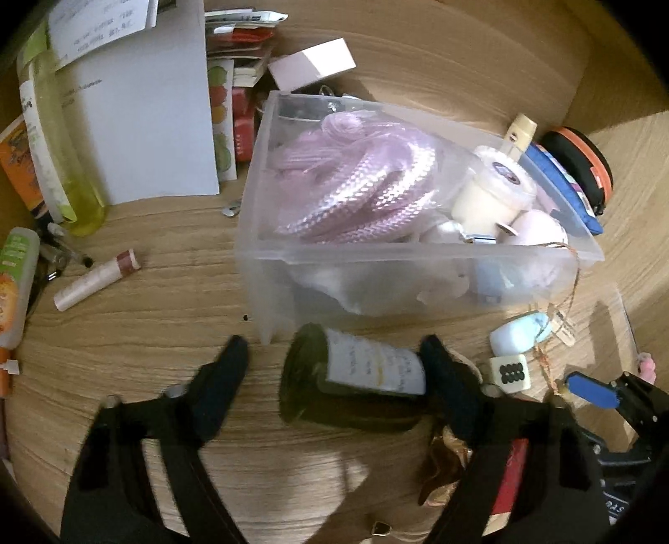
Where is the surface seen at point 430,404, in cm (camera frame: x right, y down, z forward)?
(3.8, 5.3, 8.7)

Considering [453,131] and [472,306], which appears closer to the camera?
[472,306]

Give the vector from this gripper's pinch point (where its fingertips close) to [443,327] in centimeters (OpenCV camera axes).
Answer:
(6.9, 0.1, 1.9)

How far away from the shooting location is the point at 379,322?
0.14 meters

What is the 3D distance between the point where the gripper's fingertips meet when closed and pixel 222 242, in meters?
0.10

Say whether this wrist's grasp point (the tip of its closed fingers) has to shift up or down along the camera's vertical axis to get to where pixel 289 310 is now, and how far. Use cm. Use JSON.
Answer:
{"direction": "up", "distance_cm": 1.8}

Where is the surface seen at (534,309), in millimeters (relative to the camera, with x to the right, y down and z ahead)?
(171, 33, 170)

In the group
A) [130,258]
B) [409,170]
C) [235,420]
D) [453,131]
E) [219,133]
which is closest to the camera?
[409,170]

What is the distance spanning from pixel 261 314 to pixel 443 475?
0.13m

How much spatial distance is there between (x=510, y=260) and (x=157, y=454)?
0.645ft

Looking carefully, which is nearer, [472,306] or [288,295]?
[288,295]

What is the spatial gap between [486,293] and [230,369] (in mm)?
138

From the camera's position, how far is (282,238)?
7.9cm

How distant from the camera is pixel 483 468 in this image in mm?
40

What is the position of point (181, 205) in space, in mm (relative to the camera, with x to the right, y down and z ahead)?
(-126, -54, 181)

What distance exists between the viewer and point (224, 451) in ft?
0.30

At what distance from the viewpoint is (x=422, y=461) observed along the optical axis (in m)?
0.10

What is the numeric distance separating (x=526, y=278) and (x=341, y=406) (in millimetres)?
127

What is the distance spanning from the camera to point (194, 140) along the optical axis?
5.95 inches

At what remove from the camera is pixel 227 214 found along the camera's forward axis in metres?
0.18

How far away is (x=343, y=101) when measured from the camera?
16.9 centimetres

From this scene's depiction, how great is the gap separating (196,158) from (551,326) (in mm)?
317

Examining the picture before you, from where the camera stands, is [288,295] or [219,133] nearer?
[288,295]

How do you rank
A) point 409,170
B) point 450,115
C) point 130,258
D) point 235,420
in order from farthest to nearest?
point 450,115
point 130,258
point 235,420
point 409,170

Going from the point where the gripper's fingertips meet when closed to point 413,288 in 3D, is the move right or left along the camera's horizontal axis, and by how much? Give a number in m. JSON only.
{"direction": "right", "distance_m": 0.035}

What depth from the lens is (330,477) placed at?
9.3 centimetres

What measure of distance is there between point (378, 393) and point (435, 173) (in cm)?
8.1
